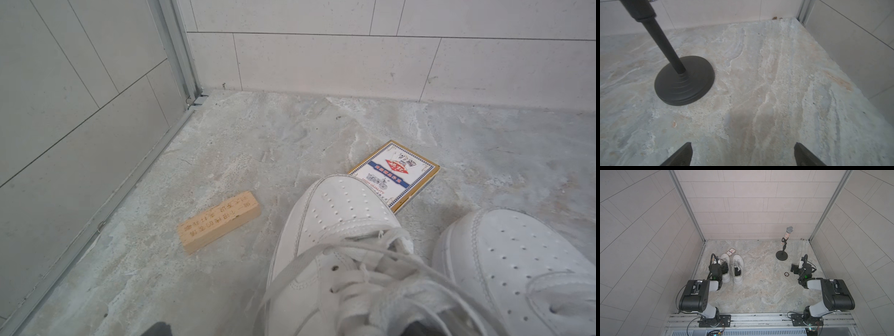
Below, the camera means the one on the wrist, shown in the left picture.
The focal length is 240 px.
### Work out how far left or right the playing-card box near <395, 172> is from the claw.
Best guess: 11.3 centimeters to the right.

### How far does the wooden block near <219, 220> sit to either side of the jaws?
6.2 centimeters to the left, more or less.

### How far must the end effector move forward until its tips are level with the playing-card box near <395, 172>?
17.5 centimeters forward.

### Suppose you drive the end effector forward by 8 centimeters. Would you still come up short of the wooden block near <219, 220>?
Yes.

